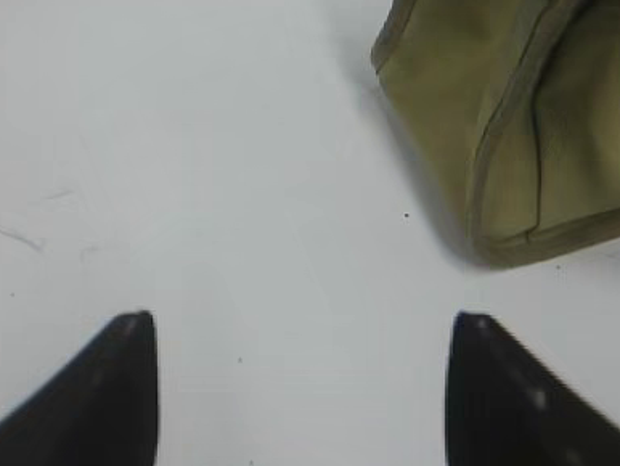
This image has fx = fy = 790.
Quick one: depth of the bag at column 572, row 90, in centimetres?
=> 29.5 centimetres
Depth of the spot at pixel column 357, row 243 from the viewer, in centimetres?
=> 36.0 centimetres
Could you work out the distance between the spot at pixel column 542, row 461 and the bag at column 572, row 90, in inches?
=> 9.3 inches
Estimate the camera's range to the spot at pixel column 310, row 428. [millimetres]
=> 308 millimetres
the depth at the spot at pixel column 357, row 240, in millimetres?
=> 361 millimetres
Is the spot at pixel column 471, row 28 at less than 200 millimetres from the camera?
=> No
